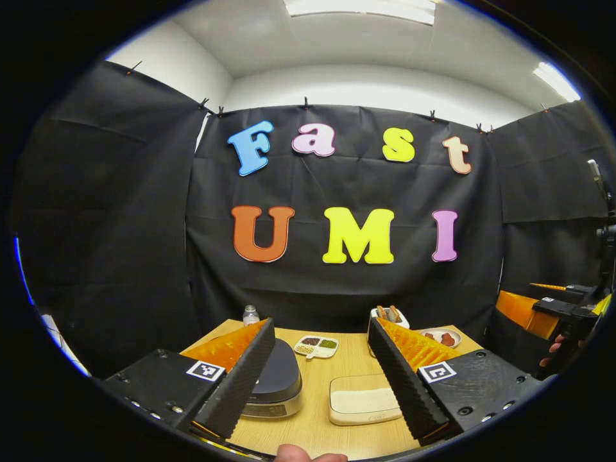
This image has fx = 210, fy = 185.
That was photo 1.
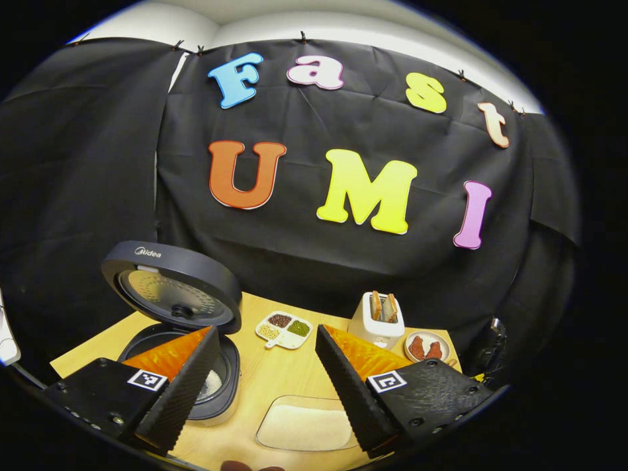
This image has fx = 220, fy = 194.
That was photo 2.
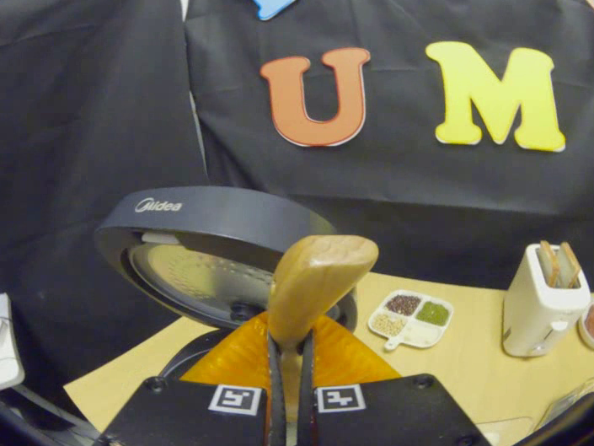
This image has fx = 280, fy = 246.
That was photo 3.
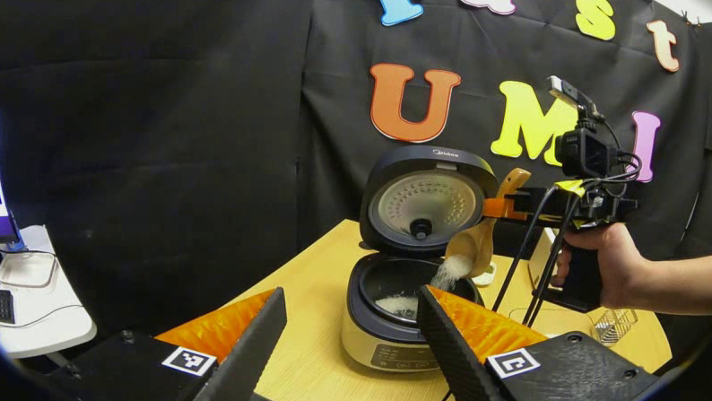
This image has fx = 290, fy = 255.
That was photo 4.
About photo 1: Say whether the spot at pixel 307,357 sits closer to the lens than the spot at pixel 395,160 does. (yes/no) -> yes
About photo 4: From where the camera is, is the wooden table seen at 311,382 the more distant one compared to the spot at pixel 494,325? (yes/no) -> yes
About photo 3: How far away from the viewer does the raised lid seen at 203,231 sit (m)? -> 0.128
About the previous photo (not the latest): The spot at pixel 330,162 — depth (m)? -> 0.727
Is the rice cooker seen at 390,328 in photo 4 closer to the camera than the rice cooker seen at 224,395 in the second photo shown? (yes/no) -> no
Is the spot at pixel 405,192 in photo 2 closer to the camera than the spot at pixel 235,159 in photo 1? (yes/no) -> yes
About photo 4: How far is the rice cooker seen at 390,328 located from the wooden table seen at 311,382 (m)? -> 0.168
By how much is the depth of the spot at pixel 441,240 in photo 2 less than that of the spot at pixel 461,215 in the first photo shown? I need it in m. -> 0.109
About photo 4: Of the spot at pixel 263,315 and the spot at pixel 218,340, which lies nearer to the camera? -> spot at pixel 218,340
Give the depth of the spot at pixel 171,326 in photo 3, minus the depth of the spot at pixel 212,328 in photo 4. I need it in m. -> 0.434
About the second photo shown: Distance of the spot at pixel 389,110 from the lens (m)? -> 0.631
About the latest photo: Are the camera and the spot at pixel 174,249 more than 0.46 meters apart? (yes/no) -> yes
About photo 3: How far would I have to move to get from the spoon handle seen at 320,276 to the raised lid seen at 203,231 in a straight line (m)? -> 0.069
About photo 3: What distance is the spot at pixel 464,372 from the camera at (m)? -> 0.340
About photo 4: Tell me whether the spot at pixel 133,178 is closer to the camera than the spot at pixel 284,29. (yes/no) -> yes
